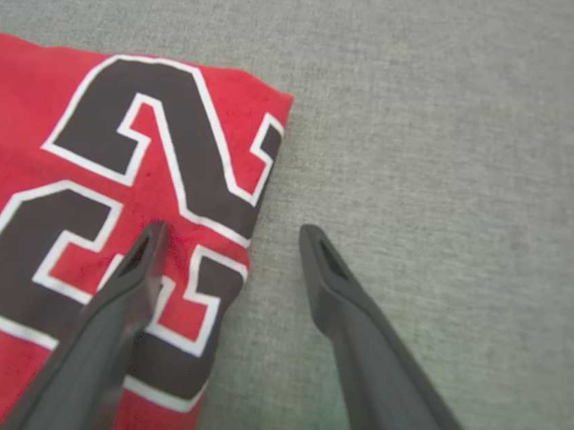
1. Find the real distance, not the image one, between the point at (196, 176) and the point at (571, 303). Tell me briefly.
Estimated: 119mm.
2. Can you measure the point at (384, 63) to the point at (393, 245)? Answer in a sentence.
They're about 76mm apart.
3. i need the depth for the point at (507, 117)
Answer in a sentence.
It's about 133mm away.
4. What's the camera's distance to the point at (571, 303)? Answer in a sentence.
The point at (571, 303) sits about 110mm away.
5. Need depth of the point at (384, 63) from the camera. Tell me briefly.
Maybe 140mm.
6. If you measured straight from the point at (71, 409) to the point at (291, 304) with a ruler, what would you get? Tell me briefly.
65mm
